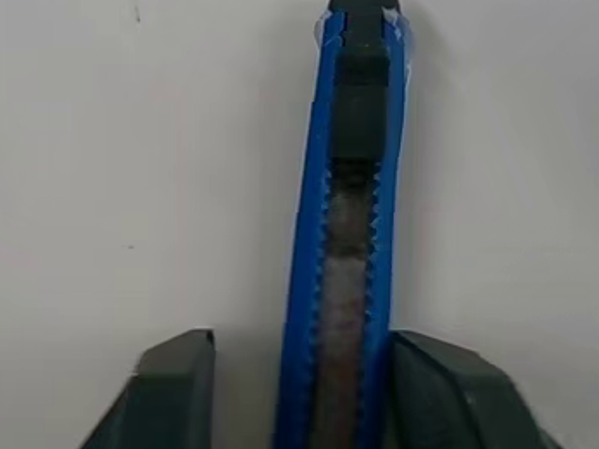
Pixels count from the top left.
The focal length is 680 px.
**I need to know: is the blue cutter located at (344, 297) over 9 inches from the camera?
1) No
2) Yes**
1

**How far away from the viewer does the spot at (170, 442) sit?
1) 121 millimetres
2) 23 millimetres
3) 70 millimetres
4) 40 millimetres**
3

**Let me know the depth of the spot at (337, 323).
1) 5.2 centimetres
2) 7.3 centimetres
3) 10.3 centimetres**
3

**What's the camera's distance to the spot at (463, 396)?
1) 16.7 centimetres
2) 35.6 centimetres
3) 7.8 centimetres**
3

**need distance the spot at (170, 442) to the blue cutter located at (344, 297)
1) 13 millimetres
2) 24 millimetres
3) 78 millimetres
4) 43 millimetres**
4

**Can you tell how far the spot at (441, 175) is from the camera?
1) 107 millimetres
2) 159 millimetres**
1

